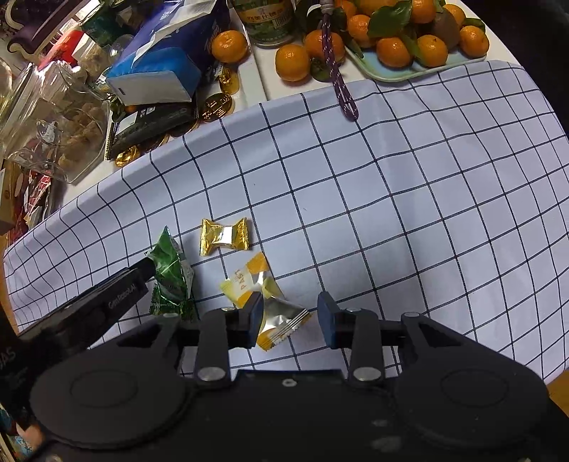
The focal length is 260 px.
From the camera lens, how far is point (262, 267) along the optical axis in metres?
0.23

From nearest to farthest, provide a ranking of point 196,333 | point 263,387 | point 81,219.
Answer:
point 263,387 < point 196,333 < point 81,219

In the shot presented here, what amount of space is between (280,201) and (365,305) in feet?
0.40

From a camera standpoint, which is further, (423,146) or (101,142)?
(101,142)

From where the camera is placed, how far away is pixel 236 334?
0.09m

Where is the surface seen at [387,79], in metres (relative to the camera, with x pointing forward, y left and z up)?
(0.229, -0.100, 0.161)

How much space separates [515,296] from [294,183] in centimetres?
24.7

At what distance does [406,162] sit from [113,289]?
10.10 inches

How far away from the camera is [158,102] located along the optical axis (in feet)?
0.85

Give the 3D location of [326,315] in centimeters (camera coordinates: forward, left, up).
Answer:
(10.3, -1.4, -3.3)

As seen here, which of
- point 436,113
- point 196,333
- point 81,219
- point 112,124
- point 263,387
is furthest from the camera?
point 112,124

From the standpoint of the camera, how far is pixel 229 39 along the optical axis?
230 millimetres

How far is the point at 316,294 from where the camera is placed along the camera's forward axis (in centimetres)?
22.5

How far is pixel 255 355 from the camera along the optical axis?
0.742 ft

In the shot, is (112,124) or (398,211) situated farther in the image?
(112,124)

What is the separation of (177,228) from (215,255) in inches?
2.16

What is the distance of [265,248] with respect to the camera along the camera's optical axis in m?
0.24

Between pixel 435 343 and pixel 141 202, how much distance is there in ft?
0.99

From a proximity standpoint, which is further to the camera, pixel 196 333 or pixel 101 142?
pixel 101 142

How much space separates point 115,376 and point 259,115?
9.57 inches

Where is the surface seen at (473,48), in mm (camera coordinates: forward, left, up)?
(203, -221, 225)

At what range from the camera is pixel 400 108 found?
0.768ft

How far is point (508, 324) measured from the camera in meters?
0.18
